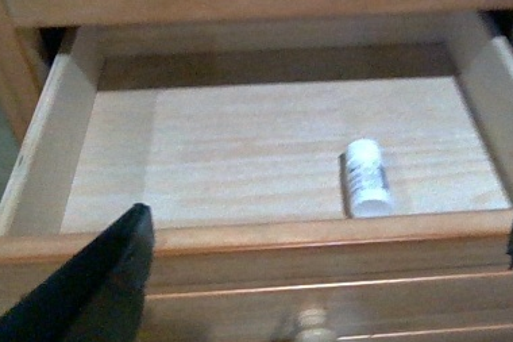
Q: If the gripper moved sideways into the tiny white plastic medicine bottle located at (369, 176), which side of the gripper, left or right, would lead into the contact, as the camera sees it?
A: right
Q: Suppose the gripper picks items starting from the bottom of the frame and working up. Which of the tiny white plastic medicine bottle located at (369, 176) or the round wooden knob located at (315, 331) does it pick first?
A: the round wooden knob
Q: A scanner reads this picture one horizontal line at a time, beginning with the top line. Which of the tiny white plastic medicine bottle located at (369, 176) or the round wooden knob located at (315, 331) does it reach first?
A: the tiny white plastic medicine bottle
